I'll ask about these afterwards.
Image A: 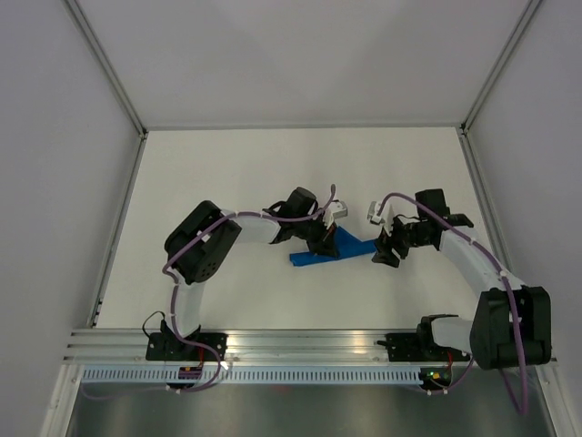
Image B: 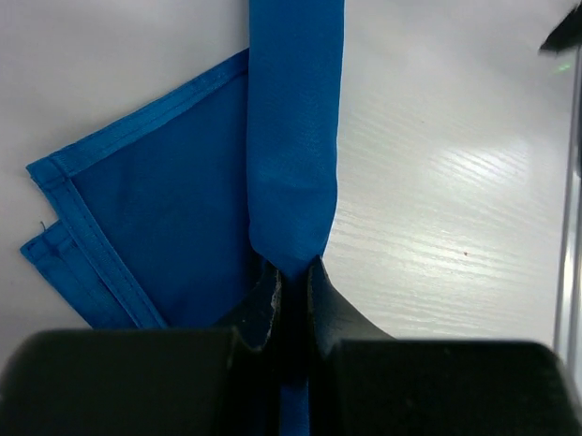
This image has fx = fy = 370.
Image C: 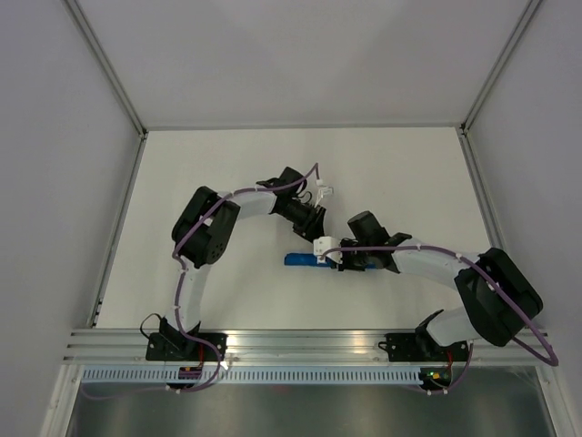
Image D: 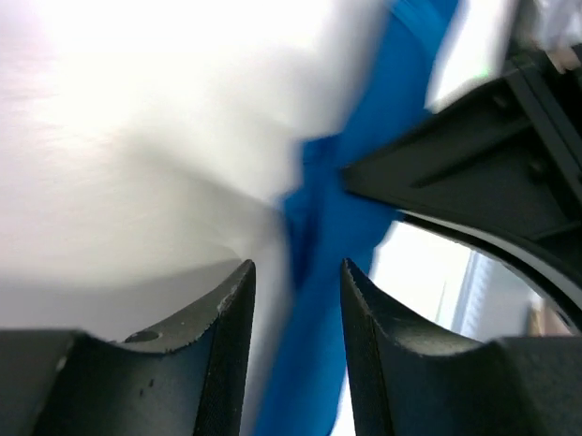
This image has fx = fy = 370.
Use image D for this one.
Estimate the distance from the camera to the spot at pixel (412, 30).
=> Maybe 7.2 inches.
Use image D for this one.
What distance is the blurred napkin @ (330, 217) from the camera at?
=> Estimated at 6.6 inches.
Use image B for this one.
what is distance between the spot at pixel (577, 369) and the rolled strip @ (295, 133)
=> approx 10.2 inches
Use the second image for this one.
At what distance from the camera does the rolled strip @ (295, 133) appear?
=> Maybe 5.6 inches.
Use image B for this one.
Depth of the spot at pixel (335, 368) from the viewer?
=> It's about 1.3 inches away.
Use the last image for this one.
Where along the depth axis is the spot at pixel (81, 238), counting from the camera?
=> About 4.1 inches from the camera.
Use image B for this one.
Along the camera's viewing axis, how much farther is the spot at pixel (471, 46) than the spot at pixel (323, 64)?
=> Roughly 2.9 inches farther from the camera.
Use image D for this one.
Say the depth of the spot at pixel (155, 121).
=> Maybe 4.5 inches.
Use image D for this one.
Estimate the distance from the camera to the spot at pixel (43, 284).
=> I'd say 3.9 inches.
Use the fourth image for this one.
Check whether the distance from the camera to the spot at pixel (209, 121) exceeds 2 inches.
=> yes
